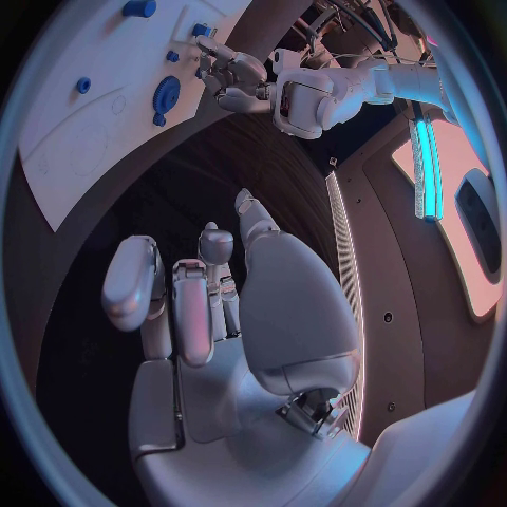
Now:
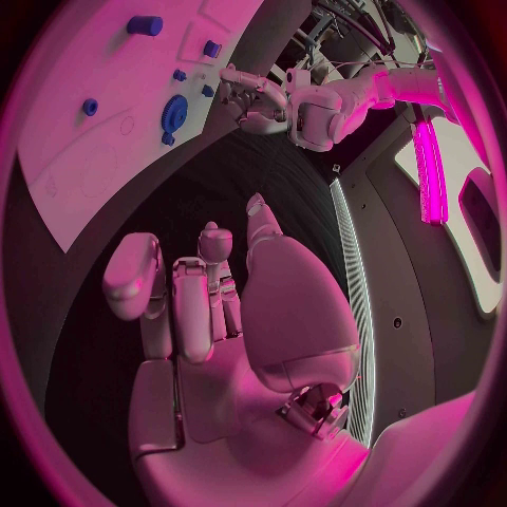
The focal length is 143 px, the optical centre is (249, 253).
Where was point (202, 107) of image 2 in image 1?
[195, 89]
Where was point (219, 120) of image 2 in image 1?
[213, 105]
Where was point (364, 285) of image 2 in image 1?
[357, 279]
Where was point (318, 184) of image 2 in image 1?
[314, 176]
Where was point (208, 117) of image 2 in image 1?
[202, 100]
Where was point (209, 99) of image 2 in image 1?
[203, 82]
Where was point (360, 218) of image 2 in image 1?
[355, 212]
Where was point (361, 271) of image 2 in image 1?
[354, 266]
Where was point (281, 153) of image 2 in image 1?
[278, 143]
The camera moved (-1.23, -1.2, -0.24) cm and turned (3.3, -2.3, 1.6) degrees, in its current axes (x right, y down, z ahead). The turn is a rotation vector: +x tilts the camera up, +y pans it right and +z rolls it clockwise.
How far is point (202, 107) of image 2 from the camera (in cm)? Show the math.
Same point in image 1: (195, 89)
Lens distortion: too large to triangulate
Estimated depth ≈ 26.1 cm
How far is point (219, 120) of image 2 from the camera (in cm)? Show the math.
Same point in image 1: (213, 105)
Lens distortion: too large to triangulate
Estimated depth ≈ 40.3 cm
